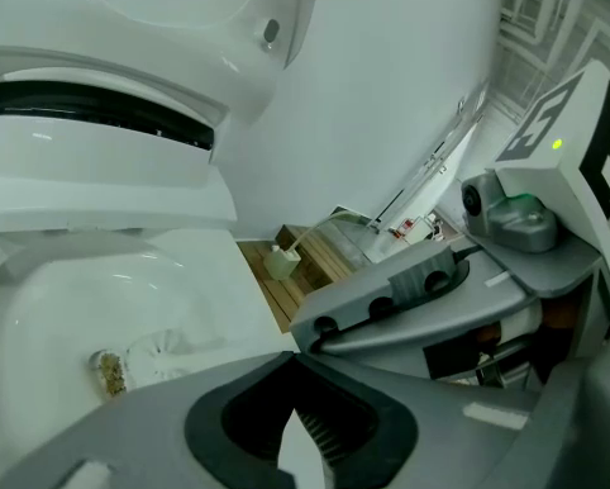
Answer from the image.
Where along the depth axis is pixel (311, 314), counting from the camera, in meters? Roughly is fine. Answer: approx. 0.10 m
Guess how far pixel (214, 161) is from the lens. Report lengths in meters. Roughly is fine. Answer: approx. 0.25 m
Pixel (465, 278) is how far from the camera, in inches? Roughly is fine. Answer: approx. 3 in
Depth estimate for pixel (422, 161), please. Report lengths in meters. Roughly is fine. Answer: approx. 1.59 m
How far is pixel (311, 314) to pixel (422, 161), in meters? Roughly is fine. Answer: approx. 2.02 m
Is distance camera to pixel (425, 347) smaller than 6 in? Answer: yes
